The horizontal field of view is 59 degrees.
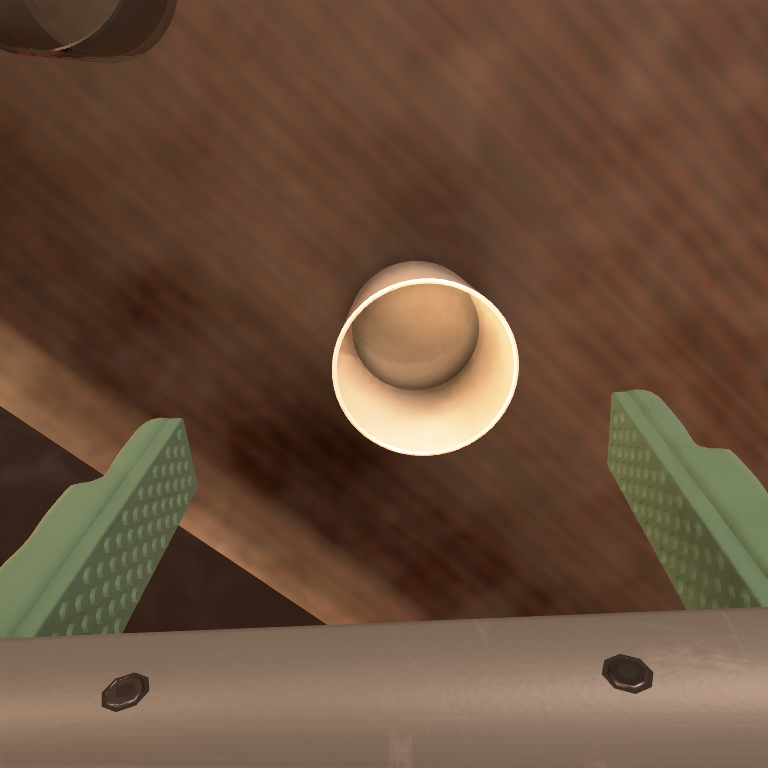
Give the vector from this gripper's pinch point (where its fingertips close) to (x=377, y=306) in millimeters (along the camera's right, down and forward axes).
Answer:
(-6, -54, 183)

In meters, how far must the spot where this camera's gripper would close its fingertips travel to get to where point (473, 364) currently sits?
0.192

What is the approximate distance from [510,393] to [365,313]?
0.307 feet

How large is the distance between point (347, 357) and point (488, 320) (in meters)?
0.070

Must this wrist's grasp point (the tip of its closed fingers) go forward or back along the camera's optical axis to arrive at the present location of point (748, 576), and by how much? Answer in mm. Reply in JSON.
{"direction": "back", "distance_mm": 67}

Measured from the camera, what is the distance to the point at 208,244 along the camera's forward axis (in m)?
0.342

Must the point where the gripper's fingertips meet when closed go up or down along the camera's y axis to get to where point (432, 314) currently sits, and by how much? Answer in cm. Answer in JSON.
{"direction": "up", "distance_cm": 5.0}

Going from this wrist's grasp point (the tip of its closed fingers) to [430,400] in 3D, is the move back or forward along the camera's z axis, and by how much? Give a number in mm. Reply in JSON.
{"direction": "forward", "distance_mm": 185}

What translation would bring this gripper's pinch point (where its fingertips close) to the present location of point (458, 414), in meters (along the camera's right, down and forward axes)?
(0.033, 0.001, 0.161)

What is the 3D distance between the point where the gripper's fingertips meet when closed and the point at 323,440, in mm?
221

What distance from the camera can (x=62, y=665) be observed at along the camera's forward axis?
0.239 feet

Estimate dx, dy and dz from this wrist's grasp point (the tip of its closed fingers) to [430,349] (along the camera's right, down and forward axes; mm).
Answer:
(21, -32, 191)

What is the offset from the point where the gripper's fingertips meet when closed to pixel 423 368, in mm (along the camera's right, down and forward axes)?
(18, -22, 194)

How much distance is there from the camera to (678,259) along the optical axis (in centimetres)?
35.0

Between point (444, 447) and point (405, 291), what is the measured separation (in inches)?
3.45

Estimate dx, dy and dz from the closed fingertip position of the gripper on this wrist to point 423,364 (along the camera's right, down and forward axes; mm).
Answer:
(18, -24, 194)

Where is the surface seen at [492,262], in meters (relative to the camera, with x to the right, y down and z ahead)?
(0.056, -0.063, 0.348)

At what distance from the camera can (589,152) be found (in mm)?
331

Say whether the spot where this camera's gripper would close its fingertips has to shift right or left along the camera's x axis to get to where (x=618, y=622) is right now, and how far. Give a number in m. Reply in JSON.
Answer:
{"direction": "right", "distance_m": 0.022}

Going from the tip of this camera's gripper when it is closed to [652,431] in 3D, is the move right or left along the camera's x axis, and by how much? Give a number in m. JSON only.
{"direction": "right", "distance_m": 0.052}
